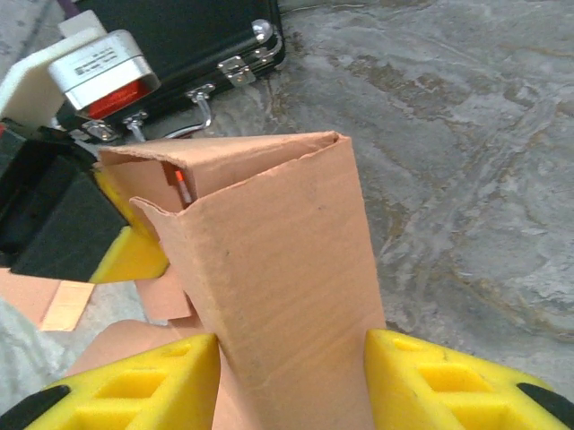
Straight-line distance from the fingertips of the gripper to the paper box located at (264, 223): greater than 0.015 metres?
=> Yes.
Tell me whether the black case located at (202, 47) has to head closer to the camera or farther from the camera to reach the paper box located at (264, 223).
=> Closer.
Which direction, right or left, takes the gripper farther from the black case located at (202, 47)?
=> Right.
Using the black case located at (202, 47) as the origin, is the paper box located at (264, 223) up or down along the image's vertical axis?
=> Down.
